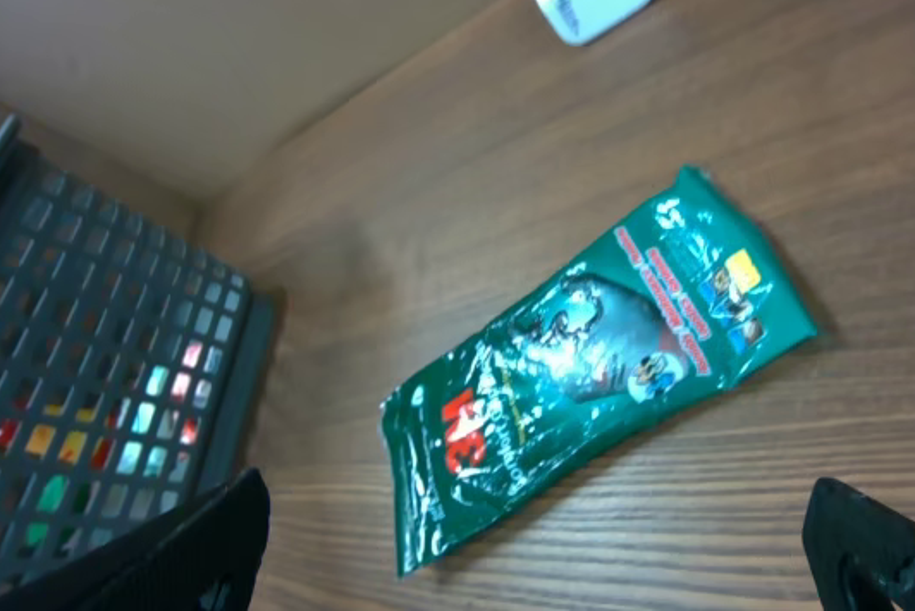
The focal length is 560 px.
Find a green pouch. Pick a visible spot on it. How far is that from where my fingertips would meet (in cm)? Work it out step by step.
Where the fingertips would meet: at (534, 505), depth ≈ 9.5 cm
Green pouch: at (669, 310), depth ≈ 31.6 cm
Ahead = object depth − fingertip depth = 31.6 − 9.5 = 22.1 cm
Right of the fingertips ≈ 7.6 cm
Down from the fingertips ≈ -2.9 cm
Straight-line distance = √(ahead² + right² + down²) = √(22.1² + 7.6² + (-2.9)²) = 23.5 cm
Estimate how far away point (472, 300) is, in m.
0.444
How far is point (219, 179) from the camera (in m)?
0.958
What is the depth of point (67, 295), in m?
0.480
